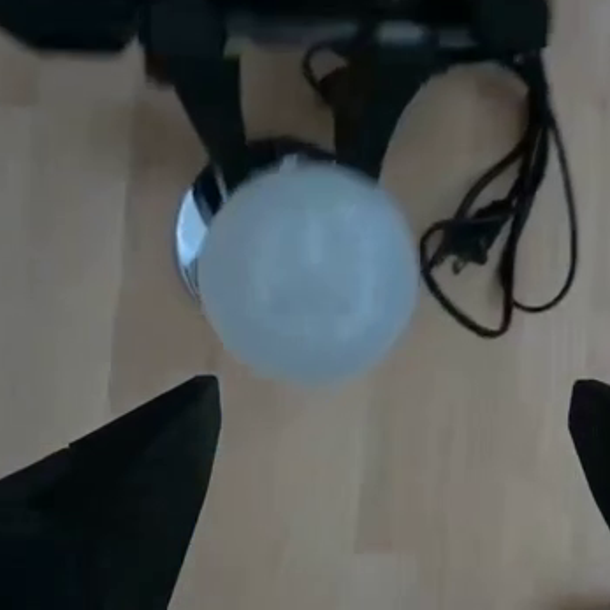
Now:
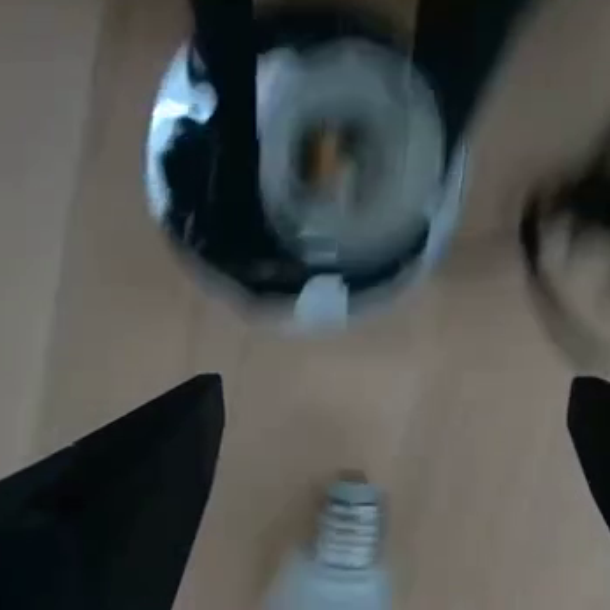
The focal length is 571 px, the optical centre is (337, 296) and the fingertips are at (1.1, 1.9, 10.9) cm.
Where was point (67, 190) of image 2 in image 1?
[115, 289]
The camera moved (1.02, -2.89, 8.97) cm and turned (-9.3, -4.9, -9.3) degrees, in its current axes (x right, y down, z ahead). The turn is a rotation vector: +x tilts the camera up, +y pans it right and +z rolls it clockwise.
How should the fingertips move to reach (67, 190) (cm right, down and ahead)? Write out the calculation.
Match in image 1: (115, 289)
Lens distortion: small
Corrected for the turn = (115, 289) rotated by (9.3, 4.9, 9.3) degrees = (177, 165)
Disparity in x = 177 − 67 = 110 px
Pixels from centre = 177 − 337 = -160 px
Depth = (focal length × move right − pixels from centre × move ahead) / disparity = (571 × 1.02 − (-160) × 8.97) / 110 = (582.42 − (-1435.2)) / 110 = 2017.62 / 110 = 18.3 cm
Right of the camera = (x − centre x) × depth / focal length = (67 − 337) × 18.3 / 571 = -8.7 cm
Down from the camera = (y − centre y) × depth / focal length = (190 − 296) × 18.3 / 571 = -3.4 cm
From the fingertips = (right, down, depth) − fingertips = (-8.7, -3.4, 18.3) − (1.1, 1.9, 10.9) = (-9.8, -5.3, 7.4) cm
Between the fingers? no
